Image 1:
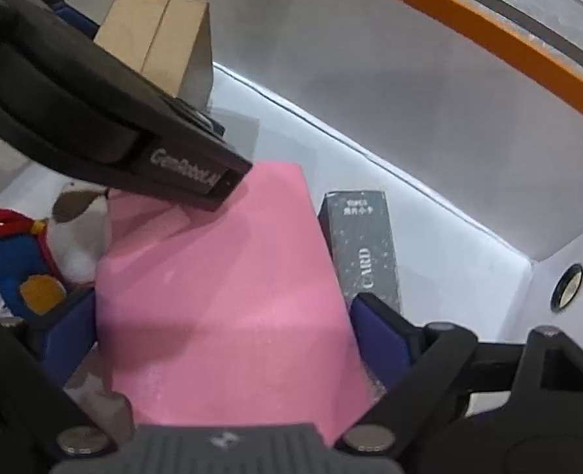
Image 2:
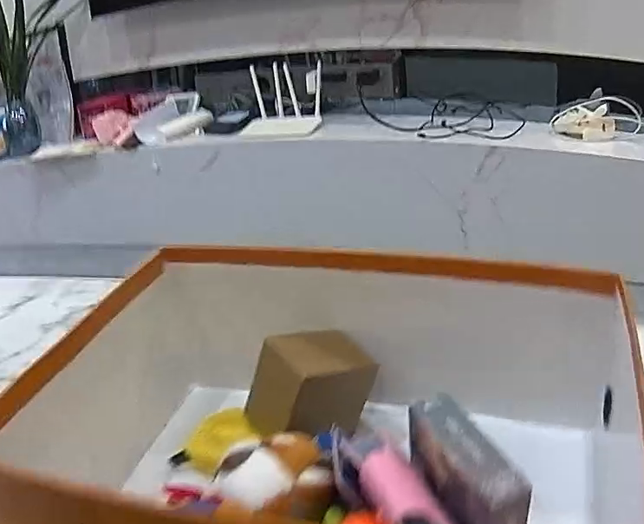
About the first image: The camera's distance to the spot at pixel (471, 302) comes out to nine inches.
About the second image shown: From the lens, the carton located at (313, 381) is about fourteen inches away.
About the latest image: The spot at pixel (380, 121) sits sixty-five inches from the camera.
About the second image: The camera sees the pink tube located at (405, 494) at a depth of eleven inches.
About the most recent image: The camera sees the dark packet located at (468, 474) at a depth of eleven inches.
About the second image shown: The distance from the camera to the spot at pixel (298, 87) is sixty-nine inches.
